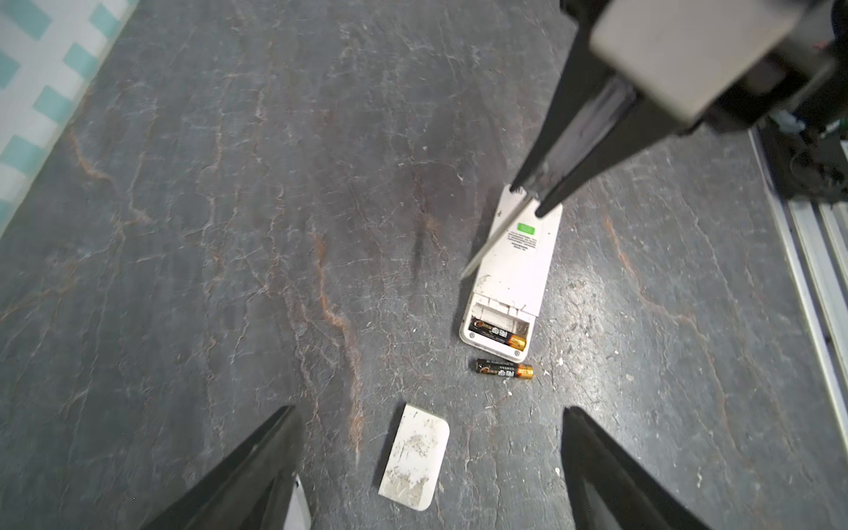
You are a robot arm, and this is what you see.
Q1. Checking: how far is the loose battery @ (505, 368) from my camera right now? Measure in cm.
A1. 22.8 centimetres

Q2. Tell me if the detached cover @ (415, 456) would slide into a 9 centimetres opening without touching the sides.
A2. yes

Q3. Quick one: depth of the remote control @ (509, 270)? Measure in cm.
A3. 24.5 centimetres

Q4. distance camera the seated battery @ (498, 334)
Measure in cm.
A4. 23.4 centimetres

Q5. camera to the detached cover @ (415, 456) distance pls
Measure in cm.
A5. 20.7 centimetres

